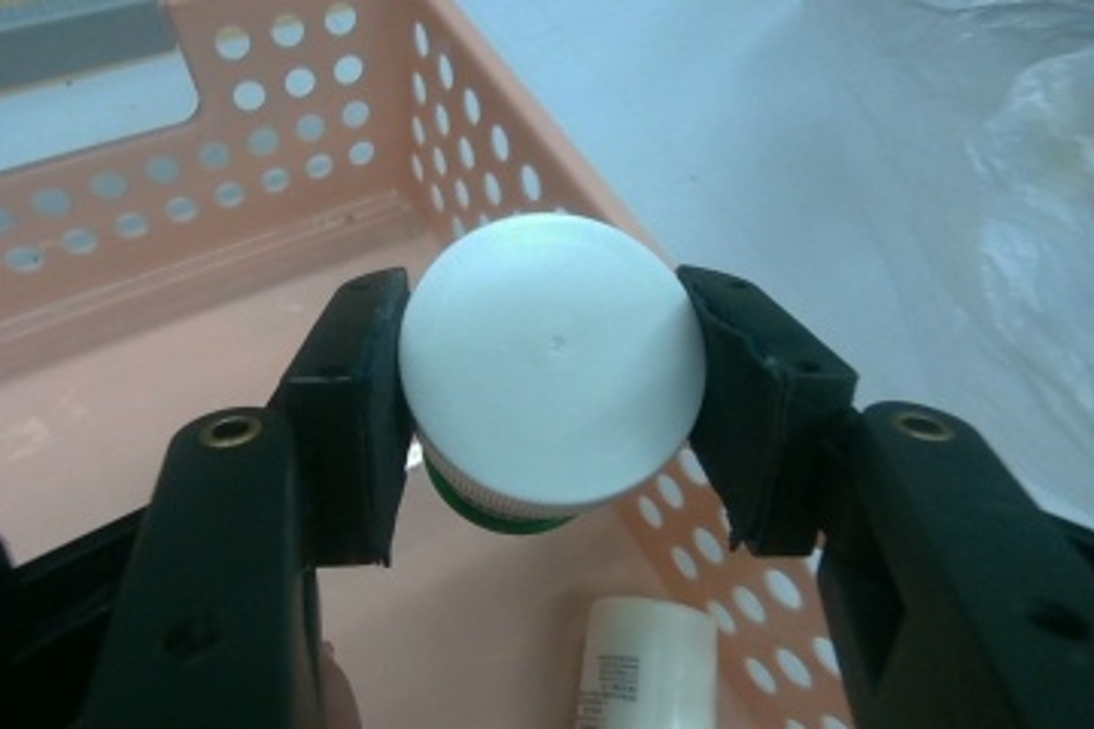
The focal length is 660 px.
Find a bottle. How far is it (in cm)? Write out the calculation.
Pixel: (645, 672)
Edges: (581, 662), (715, 662)
Apparent span = 715 - 581 = 134 px
Real span ≈ 3.0 cm
Depth = focal length · real span / apparent span = 660 · 3.0 / 134 = 14.8 cm
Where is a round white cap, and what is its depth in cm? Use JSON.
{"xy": [554, 356], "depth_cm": 7.8}
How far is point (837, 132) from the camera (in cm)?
27.3
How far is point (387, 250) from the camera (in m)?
0.227
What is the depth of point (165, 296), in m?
0.210
